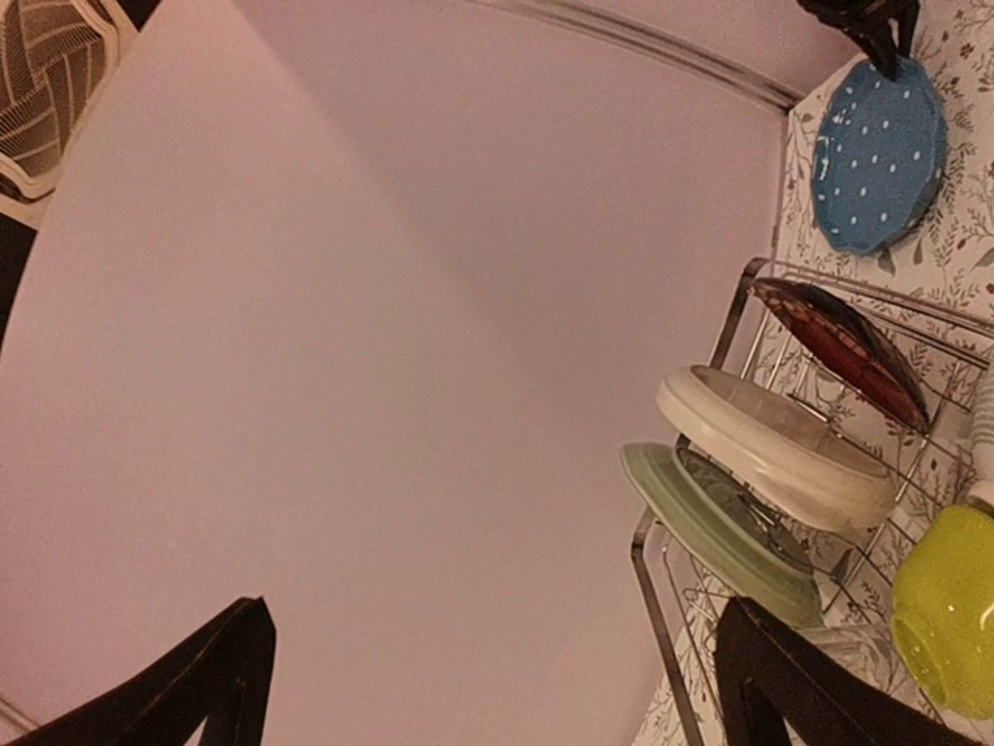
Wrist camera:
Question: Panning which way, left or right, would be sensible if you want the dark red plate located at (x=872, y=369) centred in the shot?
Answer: right

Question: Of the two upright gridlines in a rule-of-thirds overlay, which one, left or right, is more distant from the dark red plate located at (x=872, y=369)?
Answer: left

